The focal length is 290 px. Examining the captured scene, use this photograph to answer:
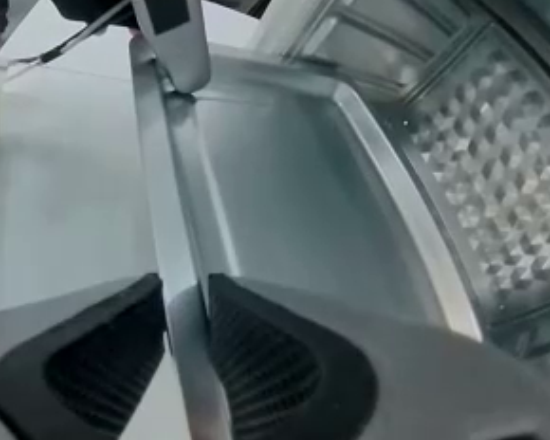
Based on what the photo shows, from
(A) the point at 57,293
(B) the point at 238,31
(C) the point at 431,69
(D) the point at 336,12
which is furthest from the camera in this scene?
(B) the point at 238,31

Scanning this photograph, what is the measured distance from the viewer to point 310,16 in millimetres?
183

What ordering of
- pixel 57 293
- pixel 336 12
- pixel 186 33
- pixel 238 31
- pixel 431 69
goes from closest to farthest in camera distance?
pixel 186 33, pixel 57 293, pixel 336 12, pixel 431 69, pixel 238 31

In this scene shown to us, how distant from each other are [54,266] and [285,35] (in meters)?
0.230

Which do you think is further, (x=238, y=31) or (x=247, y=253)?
(x=238, y=31)

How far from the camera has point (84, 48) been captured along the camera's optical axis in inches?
7.60

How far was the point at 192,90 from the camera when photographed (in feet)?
0.500

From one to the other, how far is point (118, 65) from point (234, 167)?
17.0cm

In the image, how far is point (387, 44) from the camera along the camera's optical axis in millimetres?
249

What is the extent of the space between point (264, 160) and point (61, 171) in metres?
0.137

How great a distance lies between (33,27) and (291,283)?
33.5cm

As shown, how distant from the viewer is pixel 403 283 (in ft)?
0.653

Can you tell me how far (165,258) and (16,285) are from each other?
100 mm

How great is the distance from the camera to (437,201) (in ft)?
0.710

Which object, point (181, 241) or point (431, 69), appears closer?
point (181, 241)

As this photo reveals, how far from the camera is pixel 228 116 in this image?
0.167 m

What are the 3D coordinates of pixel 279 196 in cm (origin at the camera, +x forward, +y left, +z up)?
(16.9, -0.3, 1.3)

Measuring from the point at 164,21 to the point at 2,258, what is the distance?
6.40 inches

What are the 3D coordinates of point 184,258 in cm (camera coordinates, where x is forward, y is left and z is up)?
(11.7, 3.6, -1.7)

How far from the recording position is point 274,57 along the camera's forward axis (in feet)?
0.640

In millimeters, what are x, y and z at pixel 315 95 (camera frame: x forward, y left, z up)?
(225, -38, 99)

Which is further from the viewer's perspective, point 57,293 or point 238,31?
point 238,31

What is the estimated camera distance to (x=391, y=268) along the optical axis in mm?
197
